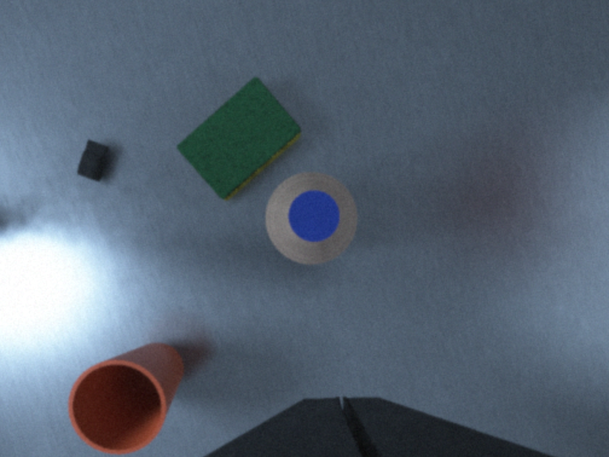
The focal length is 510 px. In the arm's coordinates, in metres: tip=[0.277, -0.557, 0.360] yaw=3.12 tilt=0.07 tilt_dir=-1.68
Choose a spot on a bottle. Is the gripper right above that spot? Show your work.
Bottle: at (311, 218)
Spot straight below the gripper: (307, 289)
Gap right in the picture ≈ -0.001 m
Gap up in the picture ≈ 0.057 m
Picture right, in the arm's axes = (cos(yaw), sin(yaw)) = (cos(3.12), sin(3.12)) = (-1.000, 0.022)
Picture up, in the arm's axes = (-sin(yaw), cos(yaw)) = (-0.022, -1.000)
Move = gap right * picture right + gap up * picture up = -0.001 * (-1.000, 0.022) + 0.057 * (-0.022, -1.000) = (0.000, -0.057) m
Target = tip + move = (0.277, -0.557) + (0.000, -0.057) = (0.277, -0.614) m
Distance to move = sqrt(0.000^2 + (-0.057)^2) = 0.057 m
Lined up (within 0.02 m)? 0.057 >= 0.02, so no
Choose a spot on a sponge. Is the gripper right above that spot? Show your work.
Sponge: at (239, 139)
Spot straight below the gripper: (307, 289)
Gap right in the picture ≈ -0.053 m
Gap up in the picture ≈ 0.123 m
Picture right, in the arm's axes = (cos(yaw), sin(yaw)) = (cos(3.12), sin(3.12)) = (-1.000, 0.022)
Picture up, in the arm's axes = (-sin(yaw), cos(yaw)) = (-0.022, -1.000)
Move = gap right * picture right + gap up * picture up = -0.053 * (-1.000, 0.022) + 0.123 * (-0.022, -1.000) = (0.050, -0.124) m
Target = tip + move = (0.277, -0.557) + (0.050, -0.124) = (0.327, -0.681) m
Distance to move = sqrt(0.050^2 + (-0.124)^2) = 0.134 m
Lined up (within 0.02 m)? 0.134 >= 0.02, so no
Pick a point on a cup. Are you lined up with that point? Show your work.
Cup: at (126, 398)
Spot straight below the gripper: (307, 289)
Gap right in the picture ≈ -0.149 m
Gap up in the picture ≈ -0.083 m
Picture right, in the arm's axes = (cos(yaw), sin(yaw)) = (cos(3.12), sin(3.12)) = (-1.000, 0.022)
Picture up, in the arm's axes = (-sin(yaw), cos(yaw)) = (-0.022, -1.000)
Move = gap right * picture right + gap up * picture up = -0.149 * (-1.000, 0.022) + (-0.083) * (-0.022, -1.000) = (0.151, 0.080) m
Target = tip + move = (0.277, -0.557) + (0.151, 0.080) = (0.428, -0.477) m
Distance to move = sqrt(0.151^2 + 0.080^2) = 0.171 m
Lined up (within 0.02 m)? 0.171 >= 0.02, so no
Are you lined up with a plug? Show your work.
Plug: at (93, 161)
Spot straight below the gripper: (307, 289)
Gap right in the picture ≈ -0.172 m
Gap up in the picture ≈ 0.108 m
Picture right, in the arm's axes = (cos(yaw), sin(yaw)) = (cos(3.12), sin(3.12)) = (-1.000, 0.022)
Picture up, in the arm's axes = (-sin(yaw), cos(yaw)) = (-0.022, -1.000)
Move = gap right * picture right + gap up * picture up = -0.172 * (-1.000, 0.022) + 0.108 * (-0.022, -1.000) = (0.170, -0.112) m
Target = tip + move = (0.277, -0.557) + (0.170, -0.112) = (0.447, -0.669) m
Distance to move = sqrt(0.170^2 + (-0.112)^2) = 0.204 m
Lined up (within 0.02 m)? 0.204 >= 0.02, so no
